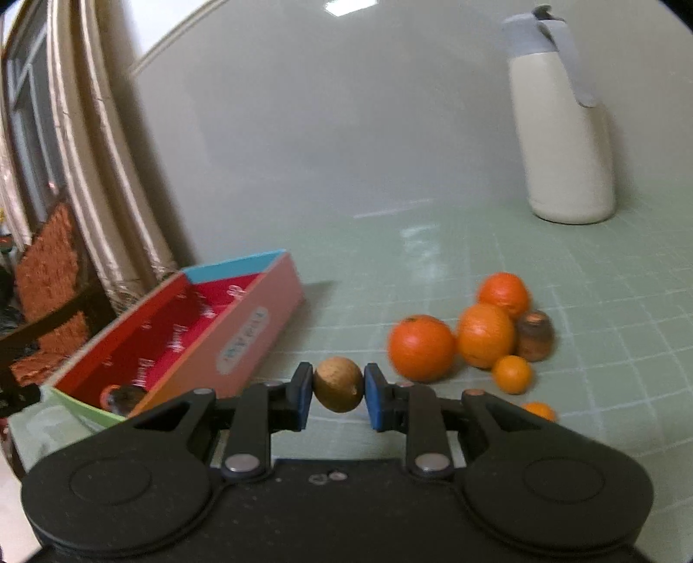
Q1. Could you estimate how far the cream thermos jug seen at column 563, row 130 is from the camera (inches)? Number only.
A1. 9.9

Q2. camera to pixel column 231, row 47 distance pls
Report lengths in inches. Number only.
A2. 17.7

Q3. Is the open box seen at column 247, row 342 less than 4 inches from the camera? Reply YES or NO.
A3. NO

